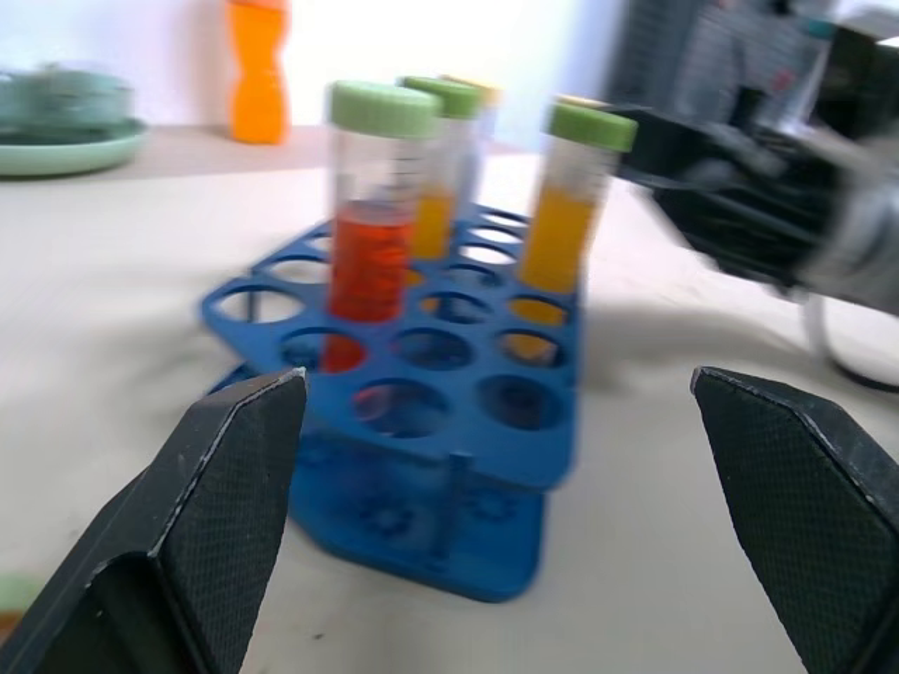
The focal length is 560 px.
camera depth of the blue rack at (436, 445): 6 in
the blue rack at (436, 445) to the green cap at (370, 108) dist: 4 in
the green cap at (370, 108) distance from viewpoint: 6 in
